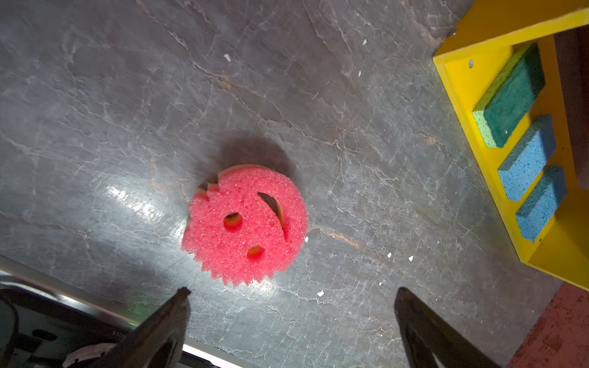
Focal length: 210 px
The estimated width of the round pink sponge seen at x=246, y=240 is 4 in.
